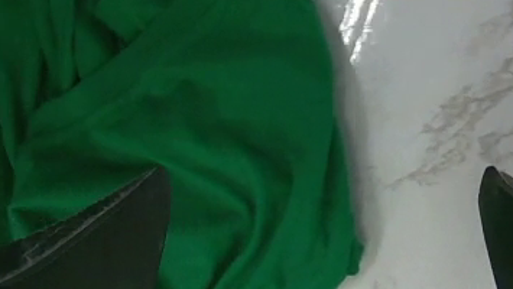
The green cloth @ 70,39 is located 20 centimeters from the end effector's fingertips.
